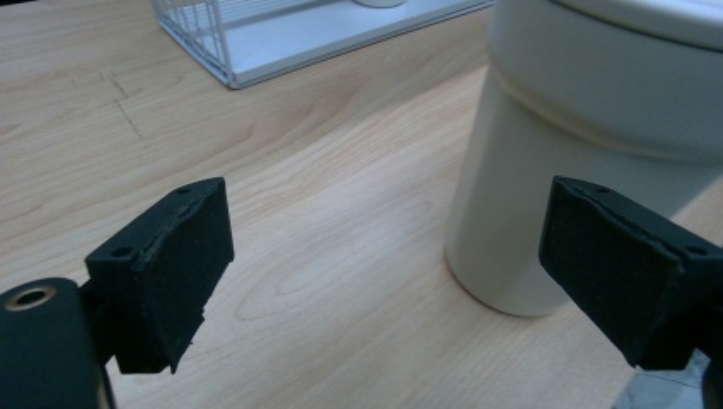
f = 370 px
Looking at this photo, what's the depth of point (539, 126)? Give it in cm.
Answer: 11.0 cm
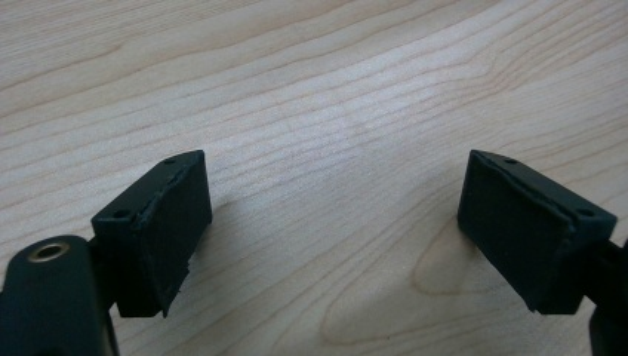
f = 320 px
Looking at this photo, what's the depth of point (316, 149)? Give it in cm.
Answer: 11.3 cm
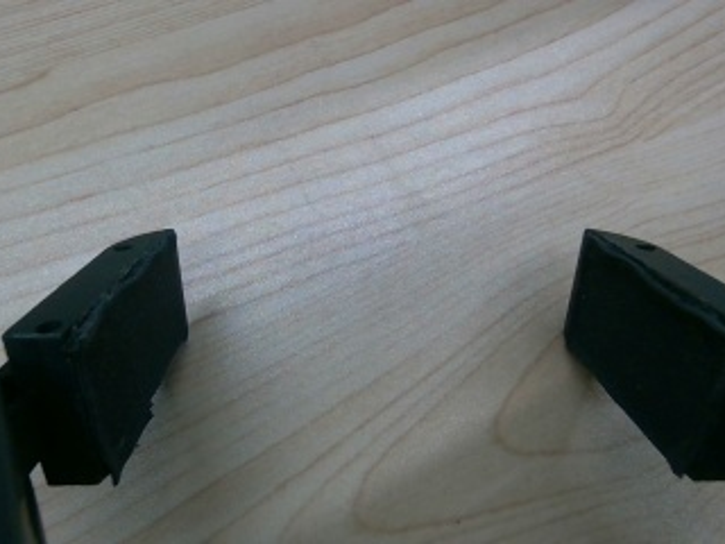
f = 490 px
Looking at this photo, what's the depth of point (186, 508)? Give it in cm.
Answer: 8.8 cm
